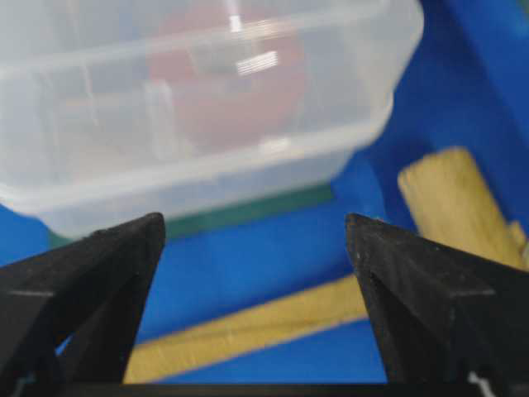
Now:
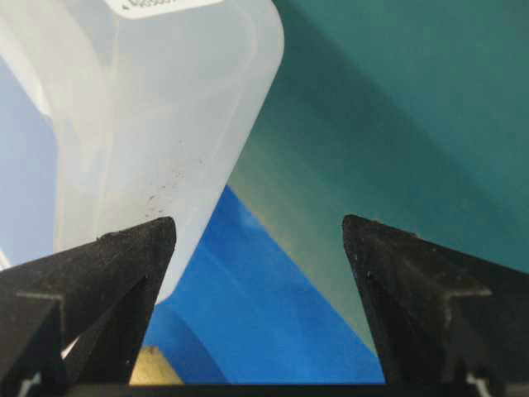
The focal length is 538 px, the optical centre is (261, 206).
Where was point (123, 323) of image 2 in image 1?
on the gripper
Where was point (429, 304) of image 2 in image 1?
on the gripper
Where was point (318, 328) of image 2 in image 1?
out of view
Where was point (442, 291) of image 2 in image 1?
on the gripper
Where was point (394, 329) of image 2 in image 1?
on the gripper
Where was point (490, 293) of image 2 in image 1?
on the gripper
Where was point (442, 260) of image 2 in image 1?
on the gripper
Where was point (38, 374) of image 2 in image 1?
on the gripper
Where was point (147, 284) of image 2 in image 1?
on the gripper
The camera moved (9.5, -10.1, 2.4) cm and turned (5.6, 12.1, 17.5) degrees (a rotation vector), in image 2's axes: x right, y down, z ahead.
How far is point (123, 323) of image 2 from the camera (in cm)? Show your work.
In image 1: it moves with the camera, so can't triangulate
Depth ≈ 12.6 cm
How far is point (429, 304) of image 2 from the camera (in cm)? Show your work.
In image 1: it moves with the camera, so can't triangulate
Depth ≈ 9.6 cm
